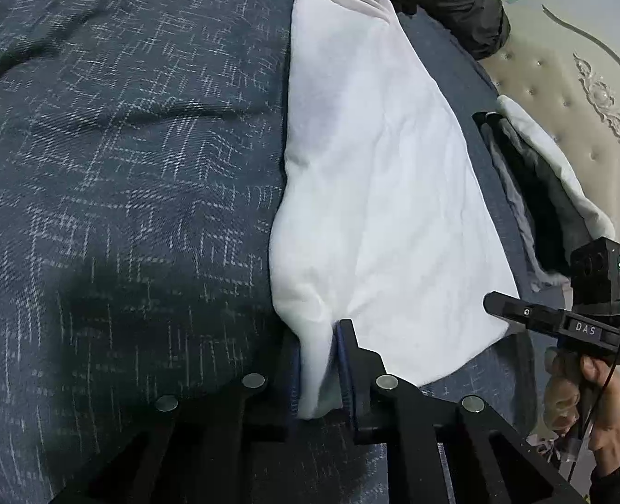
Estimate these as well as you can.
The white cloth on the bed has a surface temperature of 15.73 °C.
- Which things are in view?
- White cloth, dark blue bed cover, folded clothes, tufted headboard, black gripper jaws, hand holding a black device
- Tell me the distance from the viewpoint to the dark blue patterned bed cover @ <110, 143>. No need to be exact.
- 9 cm
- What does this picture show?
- A gripper's black jaws are at a piece of white cloth on a dark blue patterned bed cover, with a hand-held black device and a stack of folded clothes off to the right.
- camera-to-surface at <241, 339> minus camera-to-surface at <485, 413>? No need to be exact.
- 5 cm
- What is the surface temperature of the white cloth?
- 15.73 °C
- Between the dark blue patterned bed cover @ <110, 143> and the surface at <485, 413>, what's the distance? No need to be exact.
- 16 cm
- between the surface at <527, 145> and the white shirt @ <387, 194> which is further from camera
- the surface at <527, 145>
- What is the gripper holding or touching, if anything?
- It has the end of a white cloth between its black jaws.
